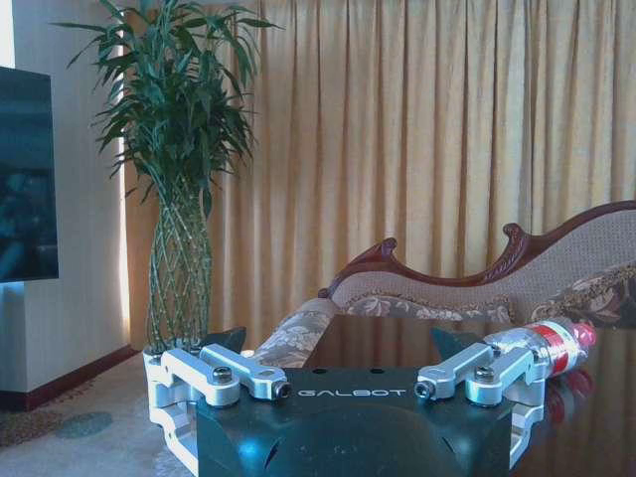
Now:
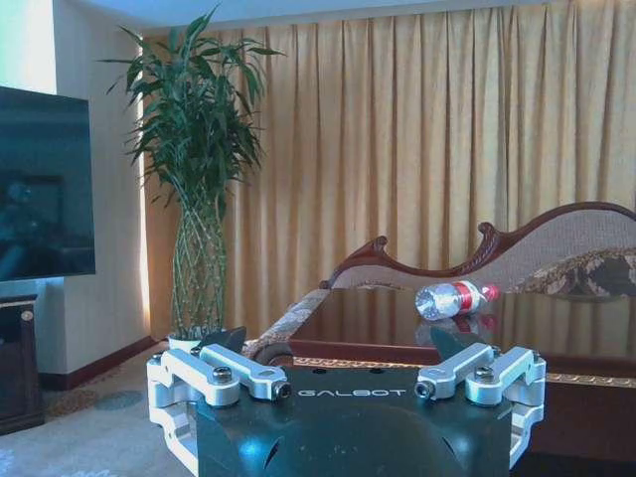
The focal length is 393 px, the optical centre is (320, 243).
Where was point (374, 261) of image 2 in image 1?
[381, 267]
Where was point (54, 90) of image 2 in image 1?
[12, 64]
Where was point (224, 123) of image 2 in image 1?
[207, 104]
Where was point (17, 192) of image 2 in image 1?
out of view
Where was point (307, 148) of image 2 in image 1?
[306, 138]
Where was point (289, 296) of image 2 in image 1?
[285, 305]
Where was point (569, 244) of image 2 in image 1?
[613, 251]
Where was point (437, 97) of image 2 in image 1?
[454, 81]
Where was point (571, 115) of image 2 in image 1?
[608, 102]
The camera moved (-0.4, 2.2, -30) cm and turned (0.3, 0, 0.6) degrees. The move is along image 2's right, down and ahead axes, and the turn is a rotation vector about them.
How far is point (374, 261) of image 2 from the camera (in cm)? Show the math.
Same point in image 1: (381, 267)
Lens distortion: small
Without the rotation = (381, 267) rotated by (-0.3, 0, -0.6) degrees = (381, 268)
Parallax in x = 381 - 374 = 7 px, too small to triangulate
Depth ≈ 217.1 cm
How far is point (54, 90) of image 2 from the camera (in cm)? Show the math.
Same point in image 1: (12, 64)
Lens distortion: small
Without the rotation = (12, 64) rotated by (-0.3, 0, -0.6) degrees = (11, 70)
Parallax in x = 11 - 54 = -43 px
Pixels from centre = 11 - 320 = -309 px
Depth = (focal length · move right - pixels from centre · move ahead) / parallax = (393 · (-0.4) - (-309) · (-30)) / (-43) = (-157.2 - 9270) / (-43) = -9427.2 / (-43) = 219.2 cm
